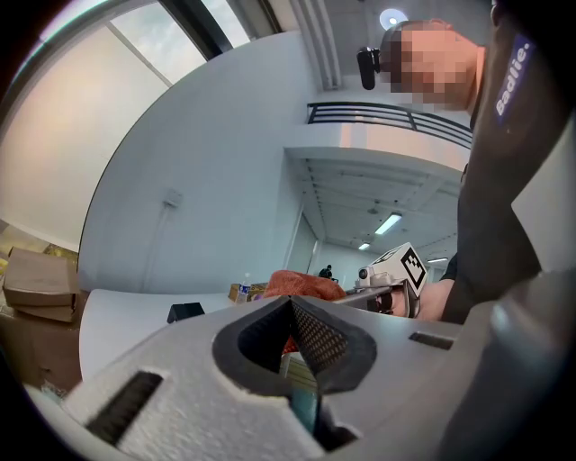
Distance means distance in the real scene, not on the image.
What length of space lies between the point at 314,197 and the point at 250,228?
6.549 feet

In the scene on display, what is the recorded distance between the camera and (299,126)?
5.021 feet

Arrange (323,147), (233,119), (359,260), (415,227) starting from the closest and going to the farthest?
(233,119)
(323,147)
(415,227)
(359,260)

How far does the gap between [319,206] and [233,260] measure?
2.675 m

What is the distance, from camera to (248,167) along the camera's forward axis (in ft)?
3.548

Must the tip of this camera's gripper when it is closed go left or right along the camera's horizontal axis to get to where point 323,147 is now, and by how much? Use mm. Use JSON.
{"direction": "right", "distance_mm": 378}

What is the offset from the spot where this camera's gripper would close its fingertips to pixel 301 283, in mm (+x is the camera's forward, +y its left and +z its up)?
(44, -8, -10)

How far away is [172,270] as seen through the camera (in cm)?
63.4

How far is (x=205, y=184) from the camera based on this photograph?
75.7cm

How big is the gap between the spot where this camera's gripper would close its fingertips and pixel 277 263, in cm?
199.3

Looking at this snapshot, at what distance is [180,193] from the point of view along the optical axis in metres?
0.606

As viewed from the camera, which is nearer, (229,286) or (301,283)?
(301,283)

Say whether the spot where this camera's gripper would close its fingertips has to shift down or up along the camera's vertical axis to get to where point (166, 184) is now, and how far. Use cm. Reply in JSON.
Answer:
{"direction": "up", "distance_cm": 28.8}

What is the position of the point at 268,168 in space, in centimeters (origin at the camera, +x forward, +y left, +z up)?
(135.4, 21.2, 64.7)

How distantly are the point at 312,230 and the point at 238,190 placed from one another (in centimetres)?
367.3

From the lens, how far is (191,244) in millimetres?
741

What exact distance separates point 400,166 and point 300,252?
3.071m

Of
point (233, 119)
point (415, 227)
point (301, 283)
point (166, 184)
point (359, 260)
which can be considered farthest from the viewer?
point (359, 260)

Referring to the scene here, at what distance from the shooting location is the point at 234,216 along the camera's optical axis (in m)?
1.058

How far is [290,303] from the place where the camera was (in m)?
0.099

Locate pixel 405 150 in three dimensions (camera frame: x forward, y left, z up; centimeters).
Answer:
(103.3, -121.5, 82.6)

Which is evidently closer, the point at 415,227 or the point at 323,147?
the point at 323,147

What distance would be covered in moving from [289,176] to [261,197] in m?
0.712

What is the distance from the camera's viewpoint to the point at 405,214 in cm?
238.6

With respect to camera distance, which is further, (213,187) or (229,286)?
(229,286)

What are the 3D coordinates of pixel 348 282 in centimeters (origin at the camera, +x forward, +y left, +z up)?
(439.7, -212.0, -185.2)

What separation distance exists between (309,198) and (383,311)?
111.29 inches
